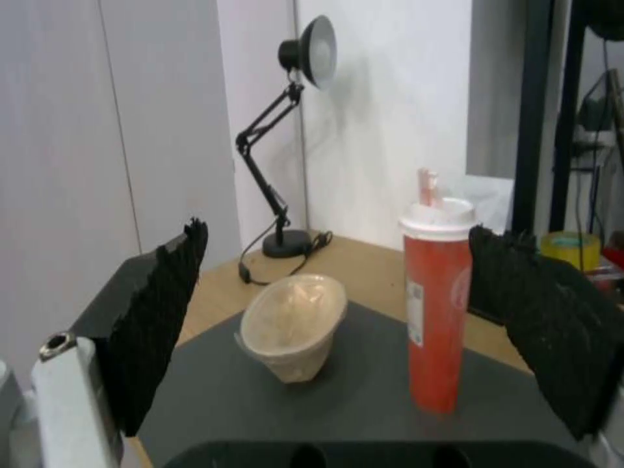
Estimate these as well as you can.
Camera distance of the surface at x=225, y=370, in centimeters? Round it.
Answer:
48 cm.
Which is the more distant of the surface at x=463, y=387 and the surface at x=179, y=43?
Answer:
The surface at x=179, y=43.
What's the 3D distance the surface at x=489, y=111 to the surface at x=465, y=31, in centimeters? Round it.
Answer:
17 cm.
Estimate the camera's range to the surface at x=571, y=381. Measure in centimeters. Round it.
Answer:
8 cm.
